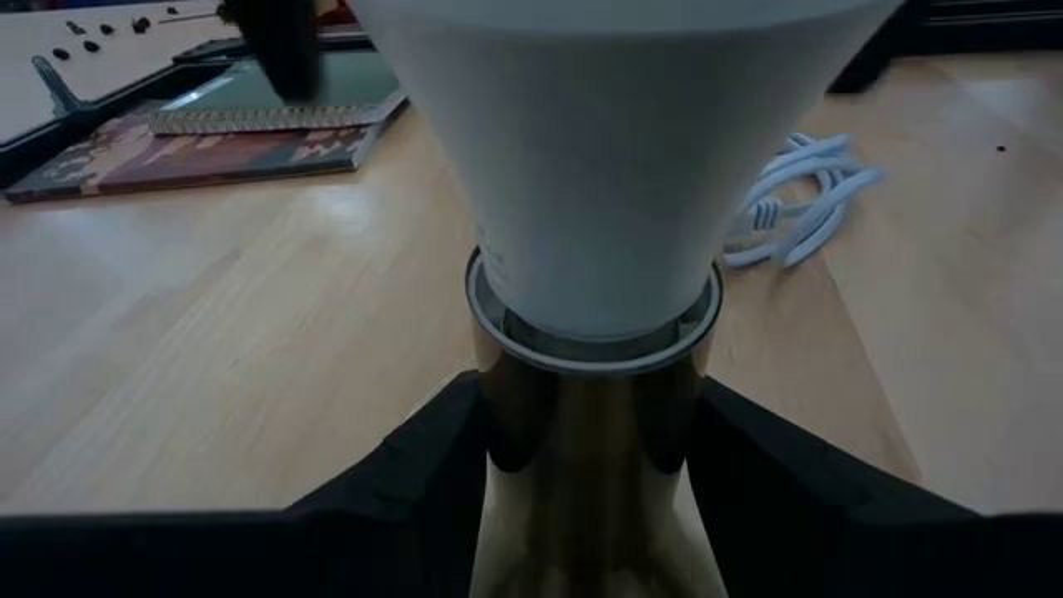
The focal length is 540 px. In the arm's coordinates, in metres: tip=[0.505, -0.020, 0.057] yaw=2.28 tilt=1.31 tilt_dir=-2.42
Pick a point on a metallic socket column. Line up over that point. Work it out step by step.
Metallic socket column: at (592, 449)
Where the gripper would land: (586, 536)
Gap right in the picture ≈ -0.001 m
Gap up in the picture ≈ -0.023 m, after correcting for the viewing angle (in raw pixels, the point is above the landing spot)
Picture right, in the arm's axes = (cos(yaw), sin(yaw)) = (cos(2.28), sin(2.28)) = (-0.651, 0.759)
Picture up, in the arm's axes = (-sin(yaw), cos(yaw)) = (-0.759, -0.651)
Move = gap right × picture right + gap up × picture up = -0.001 × (-0.651, 0.759) + (-0.023) × (-0.759, -0.651) = (0.018, 0.014) m
New position = tip + move = (0.505, -0.020) + (0.018, 0.014) = (0.523, -0.006) m
Distance to move = √(0.018² + 0.014²) = 0.023 m
Lined up to begin with (within 0.02 m)? 0.023 ≥ 0.02, so no
